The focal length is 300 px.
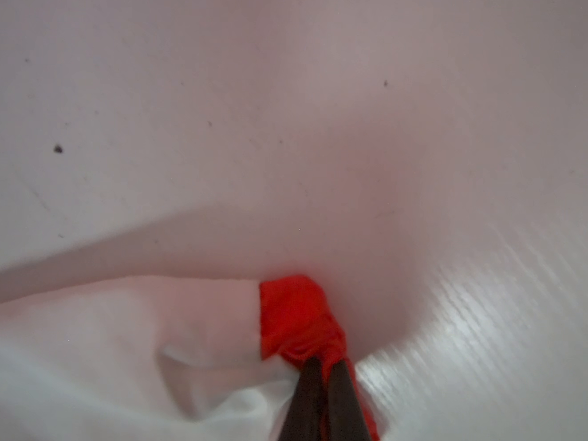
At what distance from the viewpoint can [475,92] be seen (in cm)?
7.3

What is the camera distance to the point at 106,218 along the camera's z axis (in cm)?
10.6

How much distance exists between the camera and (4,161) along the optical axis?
0.360 feet

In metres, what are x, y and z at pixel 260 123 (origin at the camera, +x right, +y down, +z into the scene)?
(-0.009, -0.027, 0.088)

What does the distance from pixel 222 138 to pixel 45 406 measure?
9.6cm

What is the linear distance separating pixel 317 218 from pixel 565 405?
94 millimetres

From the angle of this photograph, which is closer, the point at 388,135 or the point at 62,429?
the point at 388,135

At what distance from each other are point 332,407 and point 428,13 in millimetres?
97

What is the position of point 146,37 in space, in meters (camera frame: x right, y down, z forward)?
(-0.043, -0.050, 0.090)

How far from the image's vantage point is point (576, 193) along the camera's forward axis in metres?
0.073

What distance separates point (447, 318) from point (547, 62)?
72 millimetres

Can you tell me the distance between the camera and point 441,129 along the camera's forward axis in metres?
0.077

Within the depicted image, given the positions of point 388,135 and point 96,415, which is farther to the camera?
point 96,415

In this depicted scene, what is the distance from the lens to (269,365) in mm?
90

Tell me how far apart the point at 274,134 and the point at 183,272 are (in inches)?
2.08

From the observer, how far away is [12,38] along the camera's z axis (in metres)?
0.099

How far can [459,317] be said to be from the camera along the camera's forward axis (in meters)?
0.088

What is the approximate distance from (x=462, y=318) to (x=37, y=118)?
146 mm

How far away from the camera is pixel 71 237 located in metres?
0.111

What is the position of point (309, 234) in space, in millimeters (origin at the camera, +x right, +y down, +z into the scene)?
(5, 4, 93)

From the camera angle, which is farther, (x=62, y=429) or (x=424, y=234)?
(x=62, y=429)
